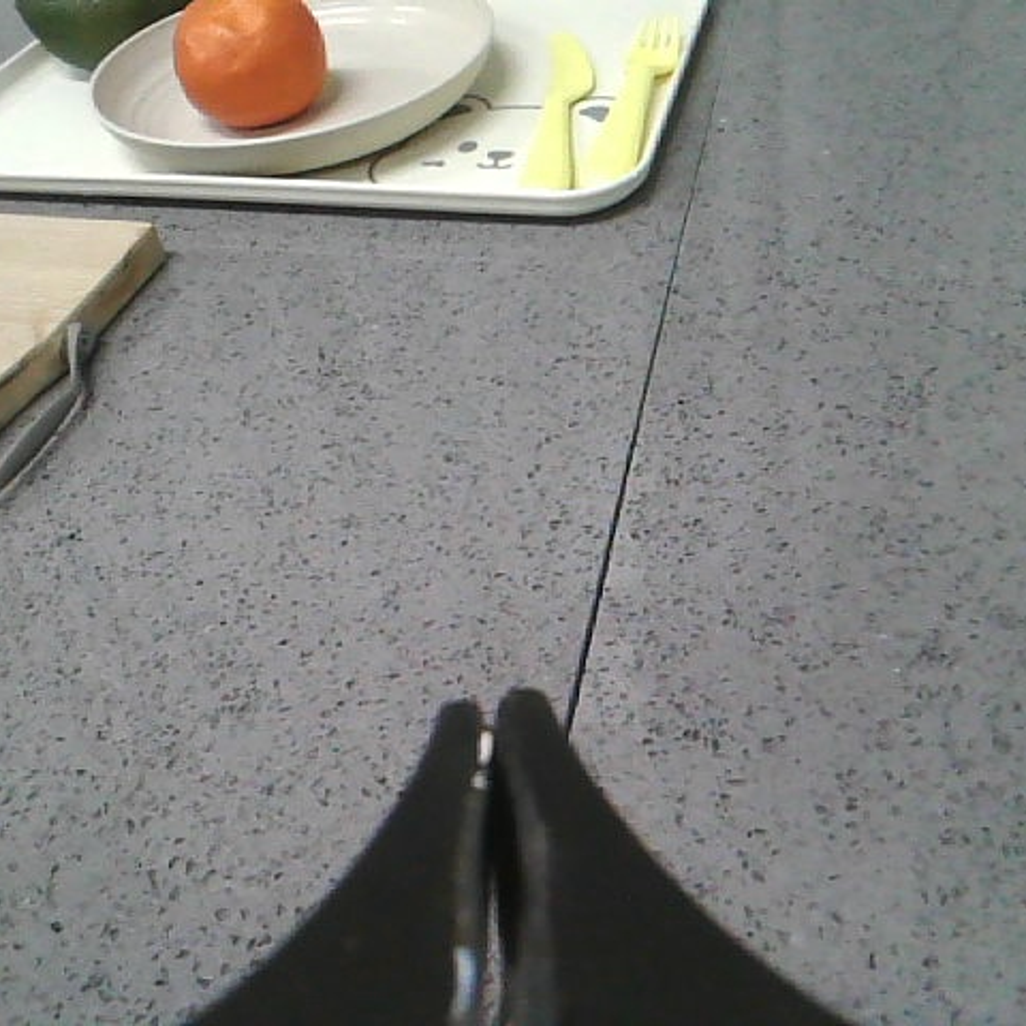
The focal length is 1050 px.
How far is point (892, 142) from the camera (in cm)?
44.4
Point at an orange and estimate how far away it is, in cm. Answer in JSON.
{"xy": [249, 54], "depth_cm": 47.1}
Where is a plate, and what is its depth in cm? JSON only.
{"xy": [405, 58], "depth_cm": 55.8}
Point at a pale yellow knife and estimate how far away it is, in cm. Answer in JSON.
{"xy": [548, 169], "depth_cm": 44.5}
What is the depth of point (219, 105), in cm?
48.6
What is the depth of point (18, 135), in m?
0.540
